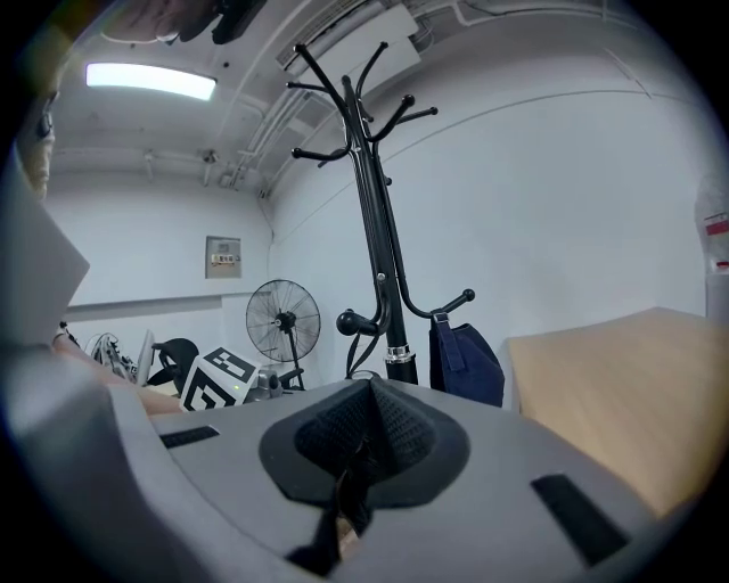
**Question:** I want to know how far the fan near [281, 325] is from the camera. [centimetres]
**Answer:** approx. 166.6 cm

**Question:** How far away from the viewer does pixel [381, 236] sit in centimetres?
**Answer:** approx. 27.6 cm

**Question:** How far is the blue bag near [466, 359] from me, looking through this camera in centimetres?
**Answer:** approx. 23.3 cm

